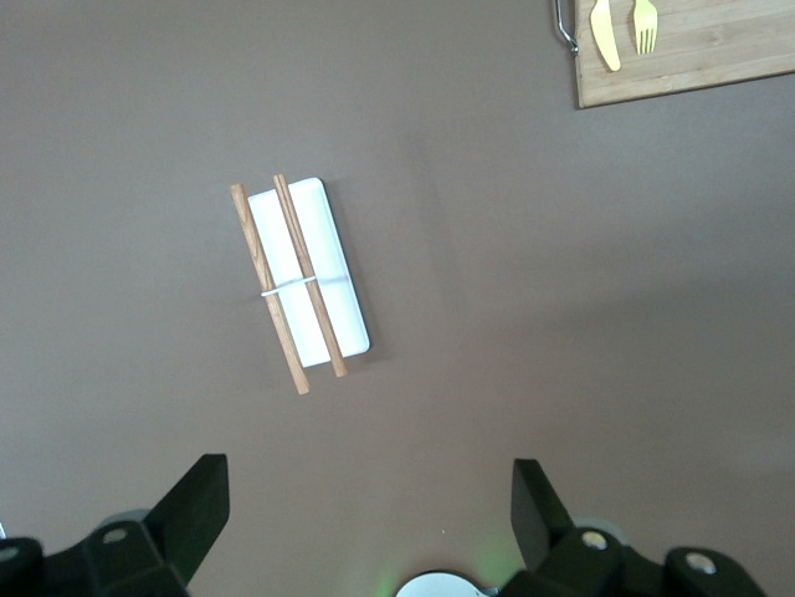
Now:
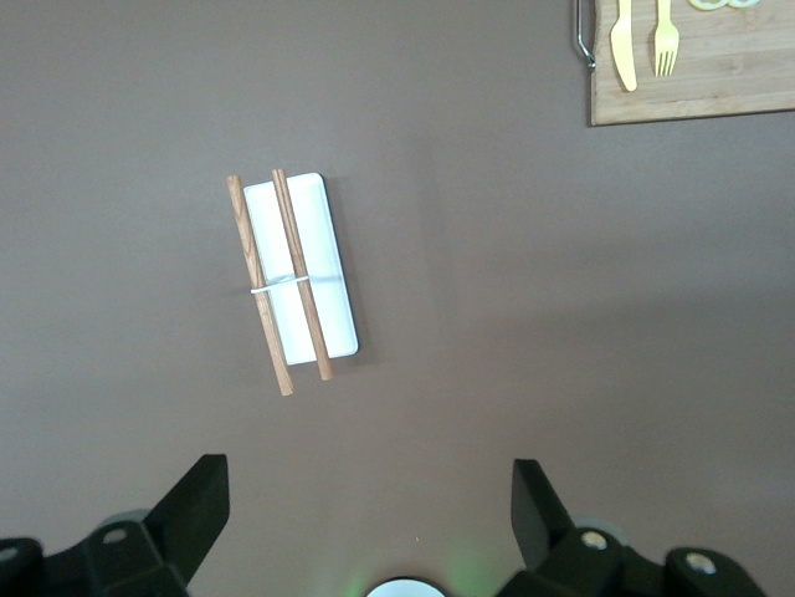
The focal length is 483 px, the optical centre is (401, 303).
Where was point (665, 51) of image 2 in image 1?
[645, 29]
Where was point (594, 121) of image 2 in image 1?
[582, 103]
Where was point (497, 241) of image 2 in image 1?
[497, 229]
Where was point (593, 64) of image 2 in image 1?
[575, 48]
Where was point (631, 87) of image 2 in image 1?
[615, 67]
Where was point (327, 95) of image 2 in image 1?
[320, 101]
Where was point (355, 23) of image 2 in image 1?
[342, 30]
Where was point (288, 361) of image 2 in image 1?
[303, 361]
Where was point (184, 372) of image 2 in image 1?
[202, 383]
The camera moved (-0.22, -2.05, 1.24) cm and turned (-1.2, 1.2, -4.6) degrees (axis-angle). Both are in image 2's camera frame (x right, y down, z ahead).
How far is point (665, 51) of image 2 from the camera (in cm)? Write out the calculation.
Match in image 1: (645, 29)
Lens distortion: small
With the camera's turn undone = (645, 29) rotated by (1.2, -1.2, 4.6) degrees = (657, 39)
Disparity in y = 39 − 51 = -12 px
Pixels from centre = 39 − 303 = -264 px
Depth = (focal length × move down − pixels from centre × move ahead) / disparity = (483 × (-2.05) − (-264) × 1.24) / (-12) = (-990.15 − (-327.36)) / (-12) = -662.79 / (-12) = 55.2 cm
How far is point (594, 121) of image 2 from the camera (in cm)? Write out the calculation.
Match in image 1: (582, 103)
Lens distortion: small
With the camera's turn undone = (582, 103) rotated by (1.2, -1.2, 4.6) degrees = (588, 108)
Disparity in y = 108 − 121 = -13 px
Pixels from centre = 108 − 303 = -195 px
Depth = (focal length × move down − pixels from centre × move ahead) / disparity = (483 × (-2.05) − (-195) × 1.24) / (-13) = (-990.15 − (-241.8)) / (-13) = -748.35 / (-13) = 57.6 cm
